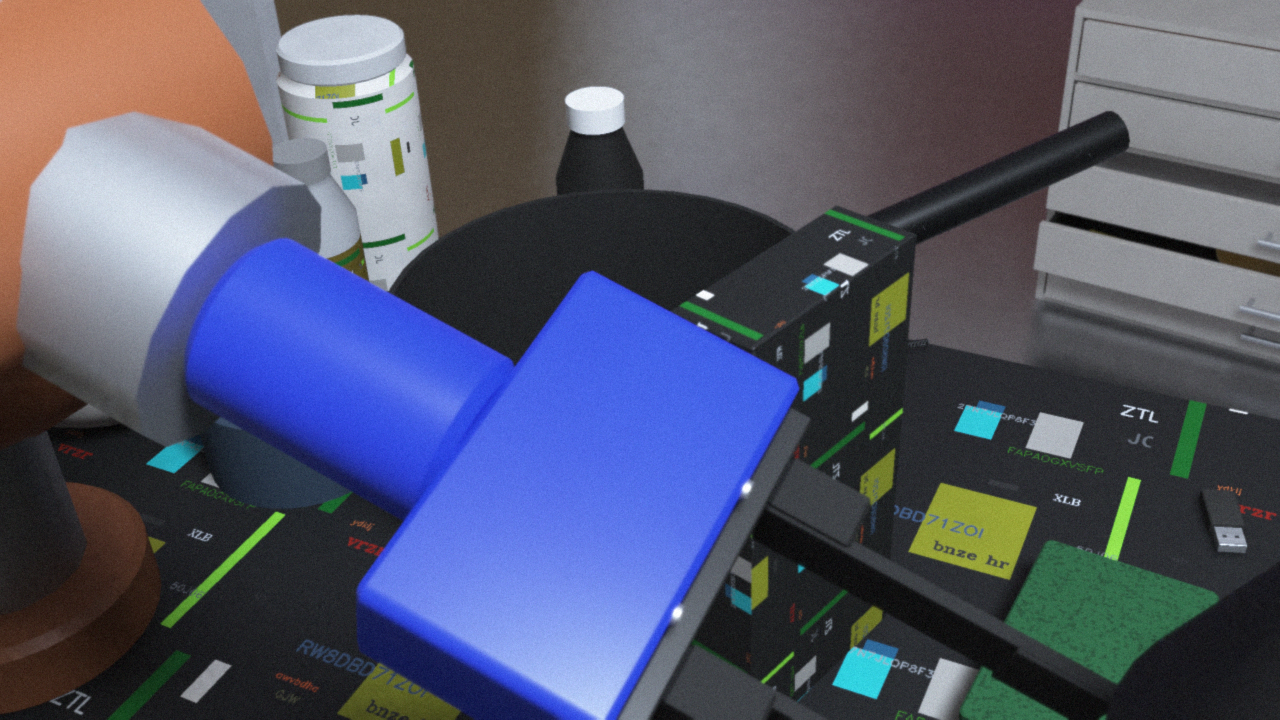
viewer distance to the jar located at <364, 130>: 30.3 inches.
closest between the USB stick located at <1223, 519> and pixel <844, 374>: Pixel <844, 374>.
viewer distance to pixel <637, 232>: 27.5 inches.
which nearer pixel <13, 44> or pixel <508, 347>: Pixel <13, 44>.
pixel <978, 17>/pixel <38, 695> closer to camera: Pixel <38, 695>.
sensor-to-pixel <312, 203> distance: 13.0 inches.
